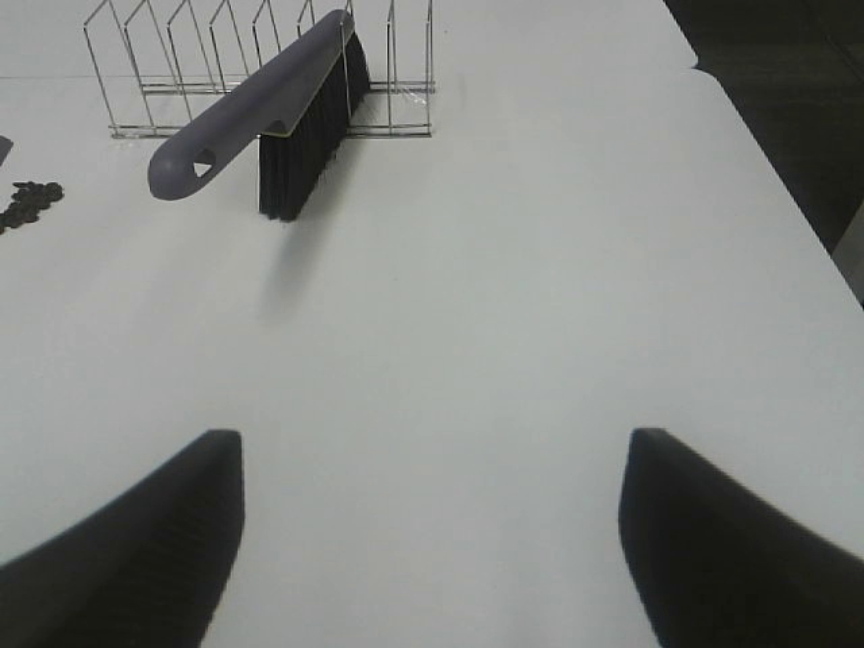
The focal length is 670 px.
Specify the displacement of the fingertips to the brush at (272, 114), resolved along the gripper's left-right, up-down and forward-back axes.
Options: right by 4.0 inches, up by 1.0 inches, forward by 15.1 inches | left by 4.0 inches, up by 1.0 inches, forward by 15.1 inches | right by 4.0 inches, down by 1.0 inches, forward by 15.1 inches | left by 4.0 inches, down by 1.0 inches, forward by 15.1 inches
left by 4.0 inches, up by 1.0 inches, forward by 15.1 inches
